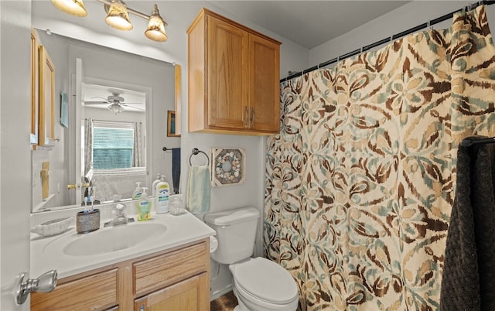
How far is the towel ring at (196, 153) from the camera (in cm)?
167.4
